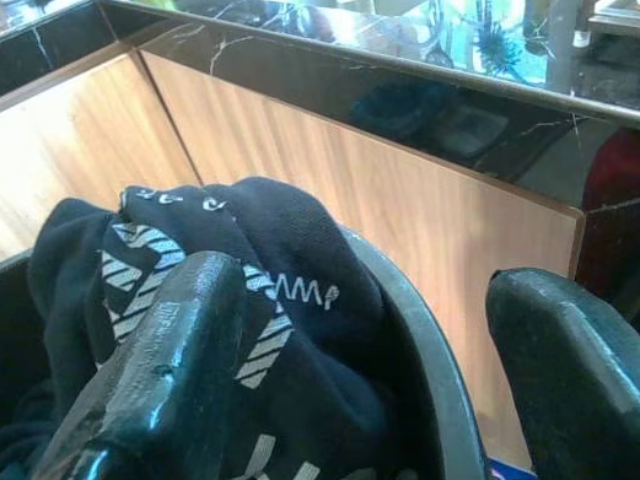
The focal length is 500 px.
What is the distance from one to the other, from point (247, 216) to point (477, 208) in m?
0.390

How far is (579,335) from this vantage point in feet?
0.230

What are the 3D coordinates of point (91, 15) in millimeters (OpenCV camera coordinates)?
(-452, -446, 974)

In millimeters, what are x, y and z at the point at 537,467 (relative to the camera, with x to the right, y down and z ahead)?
(36, 38, 83)

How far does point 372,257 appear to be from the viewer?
0.187 metres

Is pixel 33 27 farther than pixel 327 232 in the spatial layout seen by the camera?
Yes

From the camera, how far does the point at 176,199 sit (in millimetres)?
158

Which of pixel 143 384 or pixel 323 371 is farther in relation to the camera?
pixel 323 371

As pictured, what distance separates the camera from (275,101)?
703 millimetres

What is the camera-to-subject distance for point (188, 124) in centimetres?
105.3

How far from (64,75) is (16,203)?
0.276 m

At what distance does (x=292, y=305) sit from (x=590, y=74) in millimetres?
316

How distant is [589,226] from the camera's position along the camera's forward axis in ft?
1.325

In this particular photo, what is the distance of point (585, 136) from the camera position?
0.347m

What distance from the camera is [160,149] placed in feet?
3.761

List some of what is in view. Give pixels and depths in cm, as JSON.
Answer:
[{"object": "dark printed clothes", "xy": [261, 305], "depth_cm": 14.0}]

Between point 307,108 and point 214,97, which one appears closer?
point 307,108

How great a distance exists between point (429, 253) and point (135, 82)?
2.487 ft
